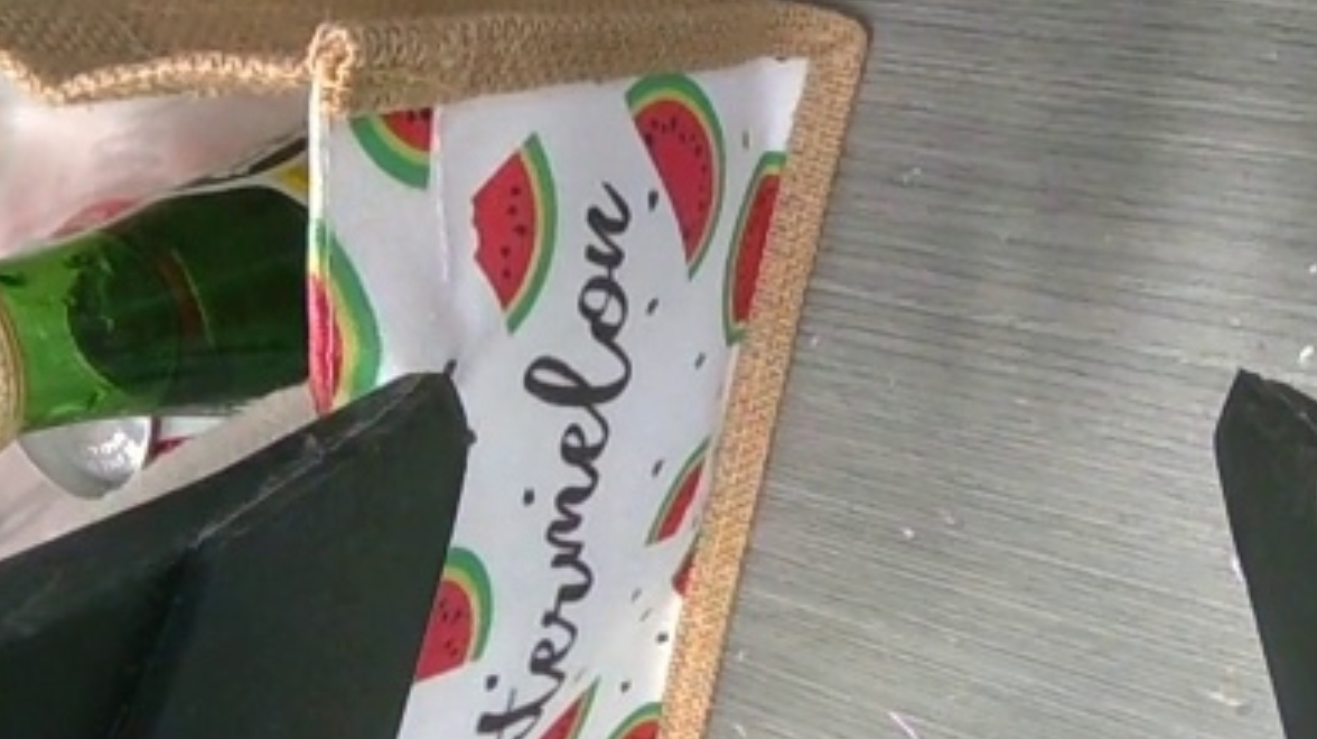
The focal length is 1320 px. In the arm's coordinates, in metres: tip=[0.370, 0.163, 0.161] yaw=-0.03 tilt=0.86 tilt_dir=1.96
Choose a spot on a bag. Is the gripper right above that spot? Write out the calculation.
Bag: pixel (579, 139)
Where the gripper would land: (1145, 263)
Gap right in the picture ≈ -0.078 m
Gap up in the picture ≈ 0.028 m
Picture right, in the arm's axes = (cos(yaw), sin(yaw)) = (cos(-0.03), sin(-0.03)) = (1.000, -0.030)
Picture up, in the arm's axes = (-sin(yaw), cos(yaw)) = (0.030, 1.000)
Move = gap right * picture right + gap up * picture up = -0.078 * (1.000, -0.030) + 0.028 * (0.030, 1.000) = (-0.077, 0.030) m
New position = tip + move = (0.370, 0.163) + (-0.077, 0.030) = (0.293, 0.193) m
Length of the move = sqrt((-0.077)^2 + 0.030^2) = 0.083 m
Lined up (within 0.02 m)? 0.083 >= 0.02, so no
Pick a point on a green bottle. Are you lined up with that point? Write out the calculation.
Green bottle: pixel (169, 307)
Where the gripper would land: (1145, 263)
Gap right in the picture ≈ -0.120 m
Gap up in the picture ≈ 0.002 m
Picture right, in the arm's axes = (cos(yaw), sin(yaw)) = (cos(-0.03), sin(-0.03)) = (1.000, -0.030)
Picture up, in the arm's axes = (-sin(yaw), cos(yaw)) = (0.030, 1.000)
Move = gap right * picture right + gap up * picture up = -0.120 * (1.000, -0.030) + 0.002 * (0.030, 1.000) = (-0.120, 0.006) m
New position = tip + move = (0.370, 0.163) + (-0.120, 0.006) = (0.250, 0.169) m
Length of the move = sqrt((-0.120)^2 + 0.006^2) = 0.120 m
Lined up (within 0.02 m)? 0.120 >= 0.02, so no
